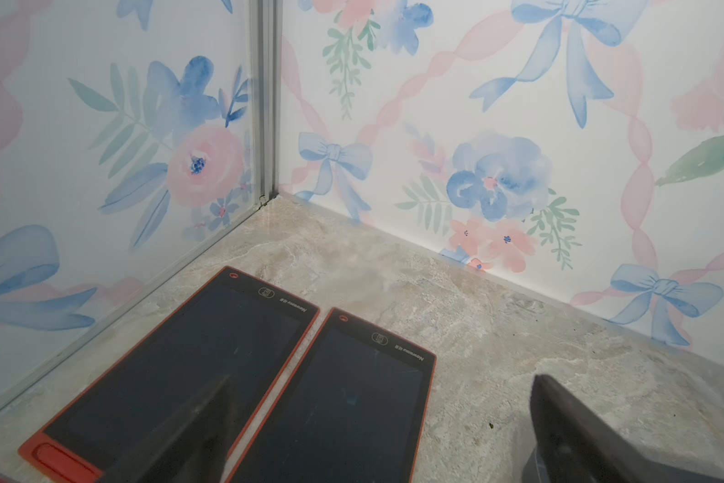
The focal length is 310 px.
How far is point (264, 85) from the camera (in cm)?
50.4
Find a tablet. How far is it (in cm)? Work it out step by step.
Pixel: (355, 399)
Edges: (281, 394), (415, 456)
Size in pixels = sqrt((415 - 281)**2 + (456 - 394)**2) = 148 px
Physical size ~ 14.1 cm
Depth = focal length * physical size / size in pixels = 310 * 14.1 / 148 = 29.5 cm
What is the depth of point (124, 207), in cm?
36.2
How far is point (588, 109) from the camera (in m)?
0.408
